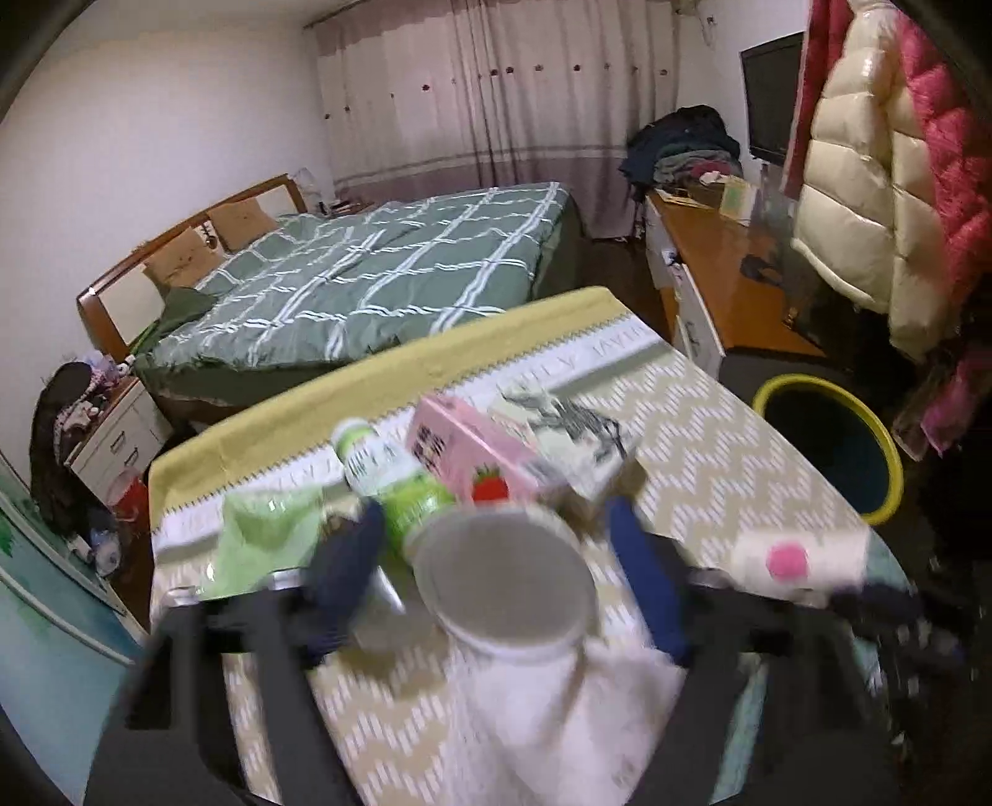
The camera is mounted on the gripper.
(1) Edge to edge, how wide is the pink milk carton near (473, 454) (millimetres)? No need to be exact. Just the number.
Solution: 55
(2) what is distance of the pink milk carton near (473, 454) to the camera
Report lengths in millimetres. No need to be exact. Just the number.
Solution: 238
